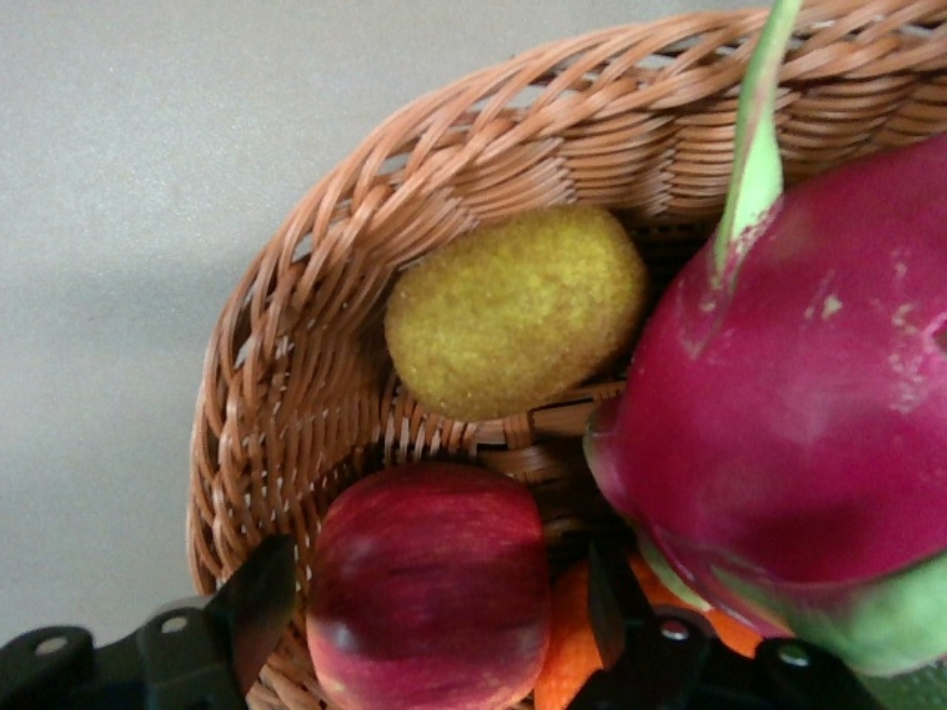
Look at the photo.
left/right shift for the basket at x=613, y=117	Right 0.039 metres
finger alignment to the rough yellow fruit	Right 0.019 metres, then up 0.076 metres
estimated depth of the rough yellow fruit	0.131 metres
the basket vertical displacement from gripper boresight, wrist camera	Up 0.117 metres
